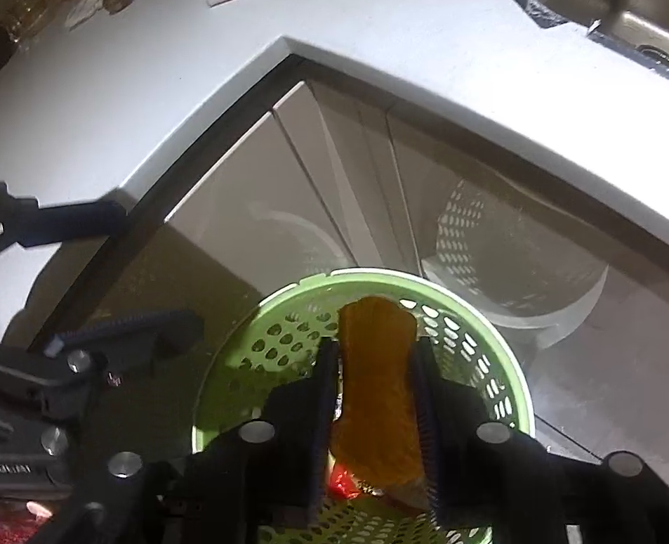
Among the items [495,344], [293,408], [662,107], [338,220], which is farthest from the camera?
[338,220]

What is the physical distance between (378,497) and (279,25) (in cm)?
49.2

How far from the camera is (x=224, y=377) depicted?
0.353 meters

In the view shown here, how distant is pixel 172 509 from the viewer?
0.229ft

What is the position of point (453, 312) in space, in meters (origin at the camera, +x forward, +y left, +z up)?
(0.319, -0.089, -0.031)

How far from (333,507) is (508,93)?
450 mm

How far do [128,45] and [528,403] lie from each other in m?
0.446

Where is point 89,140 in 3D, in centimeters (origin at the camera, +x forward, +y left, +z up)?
(27.7, 18.6, 9.4)

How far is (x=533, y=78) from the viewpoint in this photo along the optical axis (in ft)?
0.635

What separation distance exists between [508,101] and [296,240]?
28.0cm

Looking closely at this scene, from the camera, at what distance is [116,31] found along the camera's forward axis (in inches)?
13.91

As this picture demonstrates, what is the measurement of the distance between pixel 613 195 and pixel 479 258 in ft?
0.643

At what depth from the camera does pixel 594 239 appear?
0.216 meters

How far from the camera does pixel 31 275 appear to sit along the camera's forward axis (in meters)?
0.238

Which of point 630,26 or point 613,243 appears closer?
point 613,243

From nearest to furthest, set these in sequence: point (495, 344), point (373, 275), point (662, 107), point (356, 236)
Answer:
point (662, 107) < point (495, 344) < point (373, 275) < point (356, 236)

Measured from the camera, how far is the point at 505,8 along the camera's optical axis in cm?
22.1

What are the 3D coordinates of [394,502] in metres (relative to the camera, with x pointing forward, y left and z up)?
(0.460, -0.065, -0.275)

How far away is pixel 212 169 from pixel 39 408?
0.239 metres

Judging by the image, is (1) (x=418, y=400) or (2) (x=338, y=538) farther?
(2) (x=338, y=538)

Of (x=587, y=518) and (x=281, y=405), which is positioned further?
(x=281, y=405)

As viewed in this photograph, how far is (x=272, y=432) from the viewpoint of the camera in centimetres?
8.4

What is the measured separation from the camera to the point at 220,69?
0.263 m
